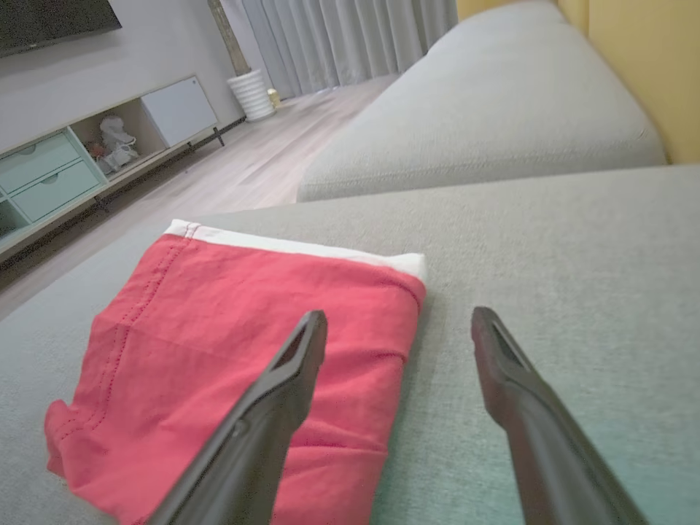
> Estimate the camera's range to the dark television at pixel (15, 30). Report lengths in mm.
2037
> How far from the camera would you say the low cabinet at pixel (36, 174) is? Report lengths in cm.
188.2
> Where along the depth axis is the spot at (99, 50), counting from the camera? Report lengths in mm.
2486
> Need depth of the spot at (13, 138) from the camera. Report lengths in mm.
2053
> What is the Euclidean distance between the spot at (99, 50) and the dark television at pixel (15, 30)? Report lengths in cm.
49.4
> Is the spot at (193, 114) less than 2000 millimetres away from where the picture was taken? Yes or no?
No.
